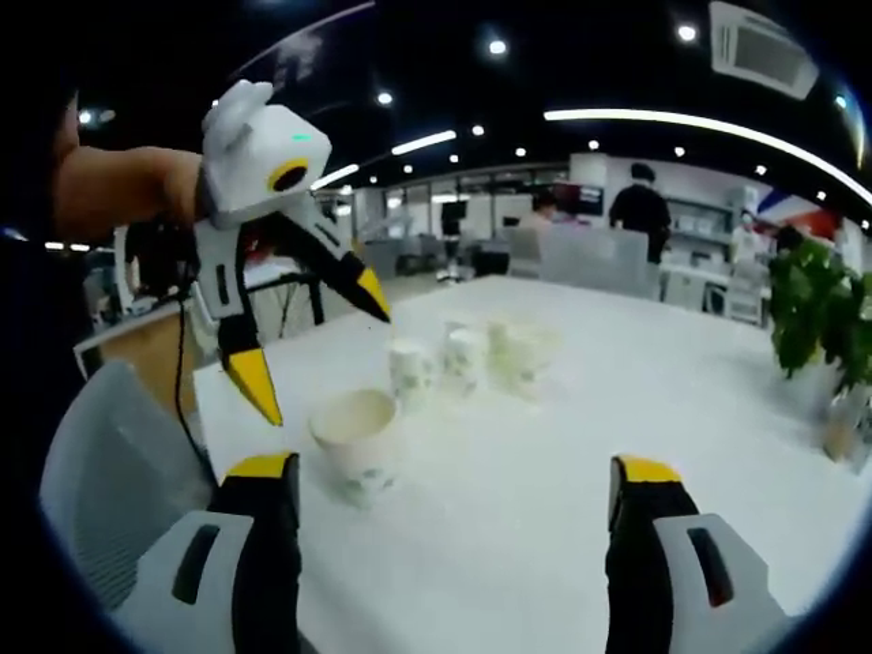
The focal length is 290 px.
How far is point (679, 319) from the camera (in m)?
0.69
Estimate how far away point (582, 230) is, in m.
1.03
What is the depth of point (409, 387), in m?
0.34
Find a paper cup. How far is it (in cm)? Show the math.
Location: (413, 368)
Endpoints: (390, 375), (433, 375)
Apparent size = 433 - 390 = 43 px
True size ≈ 5.3 cm
Distance from the camera = focal length · true size / apparent size = 290 · 5.3 / 43 = 35.7 cm
